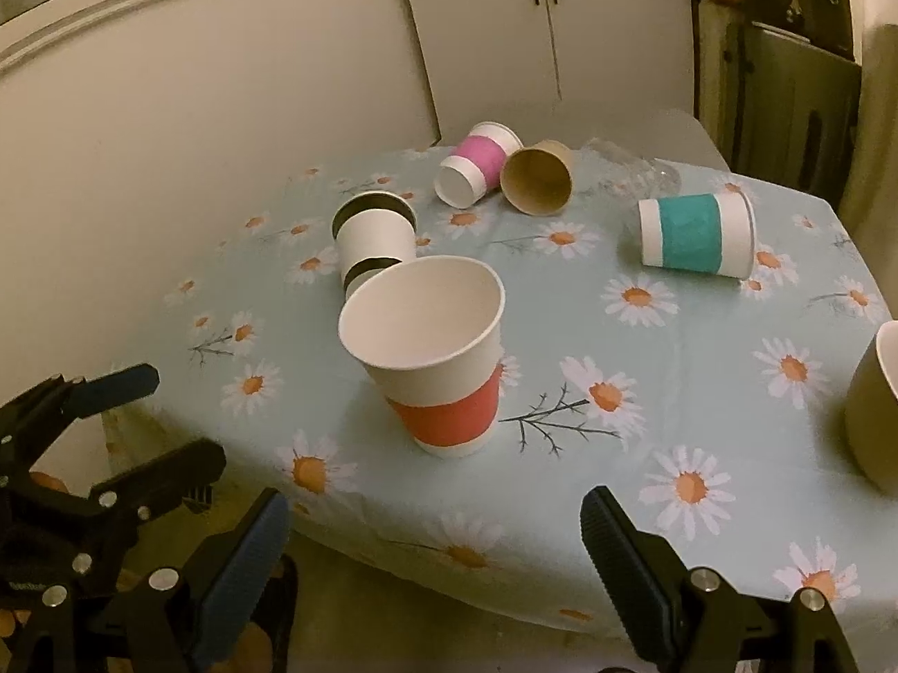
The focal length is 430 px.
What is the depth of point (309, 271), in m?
0.400
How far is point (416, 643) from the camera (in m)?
0.529
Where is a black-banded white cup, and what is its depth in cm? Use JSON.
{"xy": [374, 238], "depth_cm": 29.9}
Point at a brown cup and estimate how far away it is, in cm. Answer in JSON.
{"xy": [537, 176], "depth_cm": 37.4}
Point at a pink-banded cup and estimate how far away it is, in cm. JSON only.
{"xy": [475, 162], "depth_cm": 38.1}
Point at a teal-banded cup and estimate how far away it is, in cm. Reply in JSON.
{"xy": [696, 235], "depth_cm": 25.4}
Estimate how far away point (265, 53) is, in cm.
74.1
